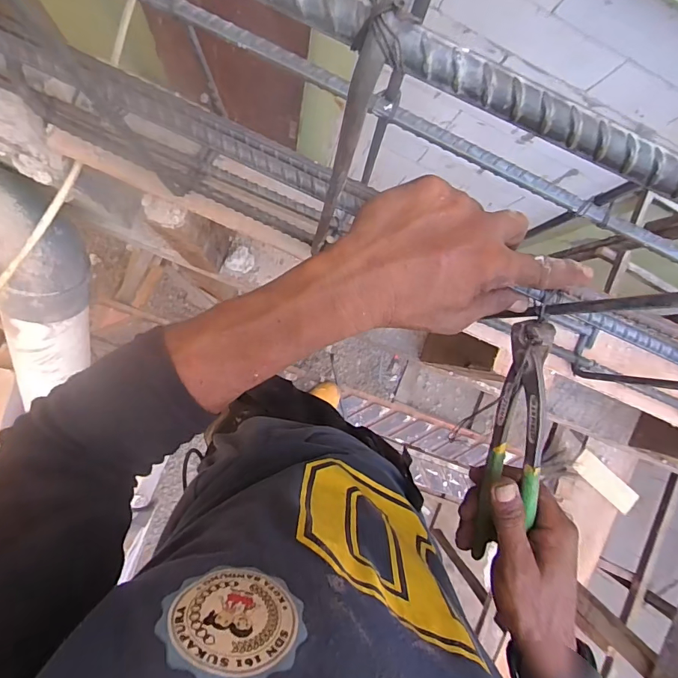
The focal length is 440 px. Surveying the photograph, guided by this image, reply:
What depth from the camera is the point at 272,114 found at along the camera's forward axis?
2279mm

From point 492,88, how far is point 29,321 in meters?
0.669

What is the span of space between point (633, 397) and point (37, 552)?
1.887ft

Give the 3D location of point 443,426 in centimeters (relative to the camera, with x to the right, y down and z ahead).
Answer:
(35.5, 29.7, 149.6)

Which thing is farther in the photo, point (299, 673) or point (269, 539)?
point (269, 539)

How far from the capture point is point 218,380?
0.281m

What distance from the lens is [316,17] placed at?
12.8cm

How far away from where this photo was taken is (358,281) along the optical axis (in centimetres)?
26.2

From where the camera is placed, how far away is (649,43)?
1291mm

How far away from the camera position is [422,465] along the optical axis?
1506 mm

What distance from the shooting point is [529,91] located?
0.433 feet

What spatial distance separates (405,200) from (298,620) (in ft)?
0.781

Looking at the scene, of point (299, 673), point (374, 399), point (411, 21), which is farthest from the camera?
point (374, 399)

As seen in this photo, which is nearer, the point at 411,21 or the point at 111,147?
the point at 411,21

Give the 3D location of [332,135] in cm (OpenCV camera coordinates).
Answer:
(-3.7, -118.0, 255.2)

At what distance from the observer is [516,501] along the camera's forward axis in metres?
0.321

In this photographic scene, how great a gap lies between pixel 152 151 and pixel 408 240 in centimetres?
28.6

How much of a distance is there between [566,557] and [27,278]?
645mm

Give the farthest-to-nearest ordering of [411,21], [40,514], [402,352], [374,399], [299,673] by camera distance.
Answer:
[374,399]
[402,352]
[40,514]
[299,673]
[411,21]

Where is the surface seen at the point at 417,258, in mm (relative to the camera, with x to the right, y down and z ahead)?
(46, -47, 258)

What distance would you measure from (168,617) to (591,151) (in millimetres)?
257

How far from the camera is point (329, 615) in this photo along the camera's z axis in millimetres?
234
